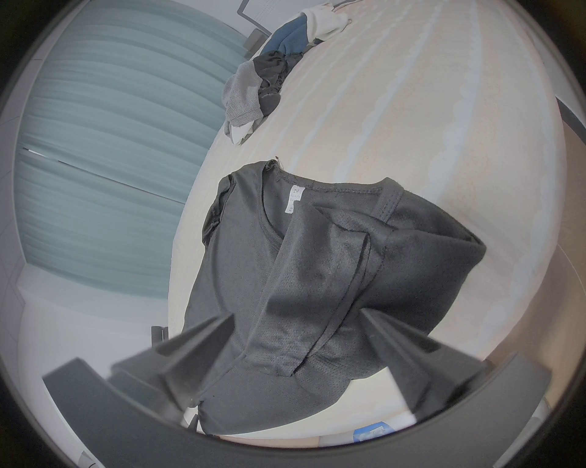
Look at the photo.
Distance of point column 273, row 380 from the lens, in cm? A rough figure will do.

12 cm, roughly.

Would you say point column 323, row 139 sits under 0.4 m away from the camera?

Yes

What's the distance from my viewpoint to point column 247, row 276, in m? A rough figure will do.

0.20 m or so.

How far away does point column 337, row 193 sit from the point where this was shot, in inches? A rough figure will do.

Its depth is about 5 in.

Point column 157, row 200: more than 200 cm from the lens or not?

No

